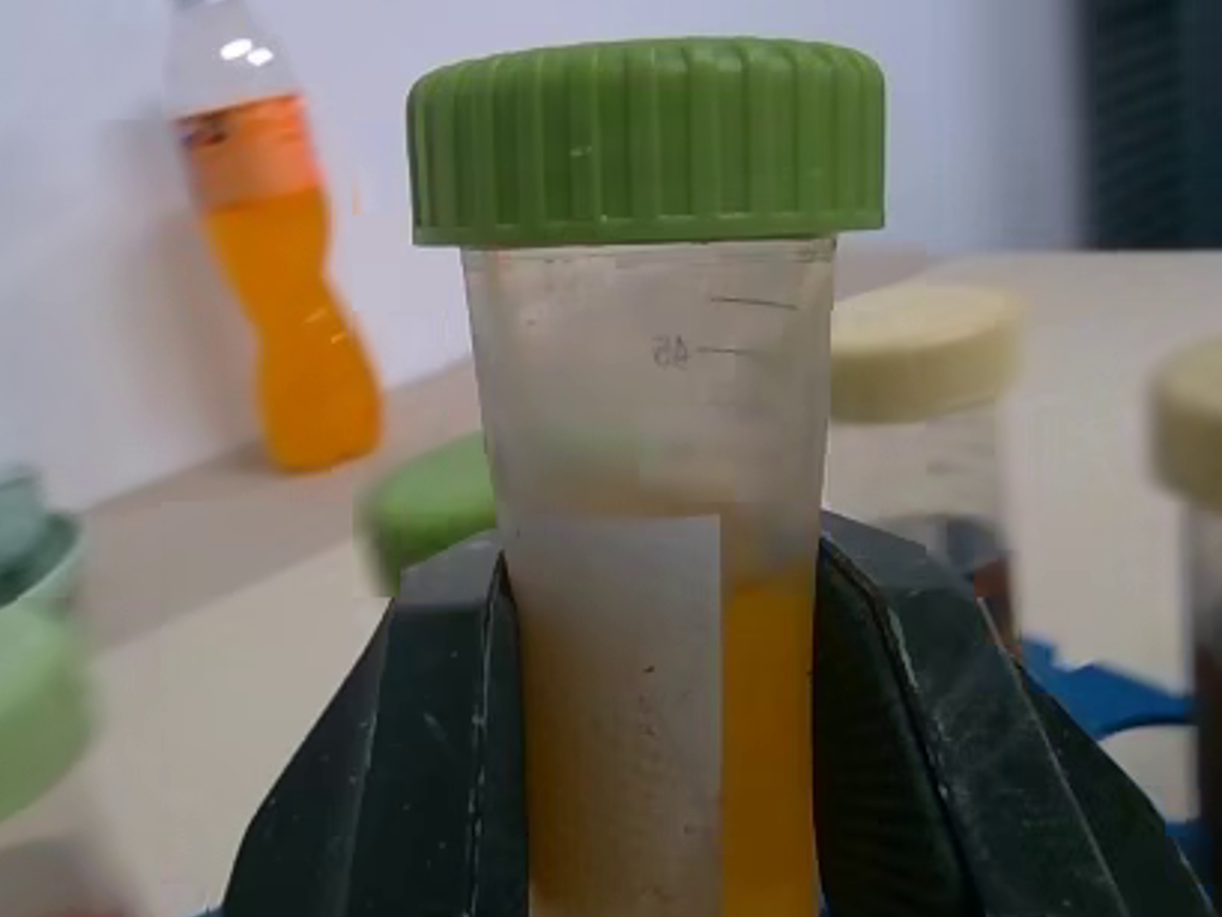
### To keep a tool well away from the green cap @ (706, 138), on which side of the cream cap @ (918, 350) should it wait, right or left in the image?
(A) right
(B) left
A

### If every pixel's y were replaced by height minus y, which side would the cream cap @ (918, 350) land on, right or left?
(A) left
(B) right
B

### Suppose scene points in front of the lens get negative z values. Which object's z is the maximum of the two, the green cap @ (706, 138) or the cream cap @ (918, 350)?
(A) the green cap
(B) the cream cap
A

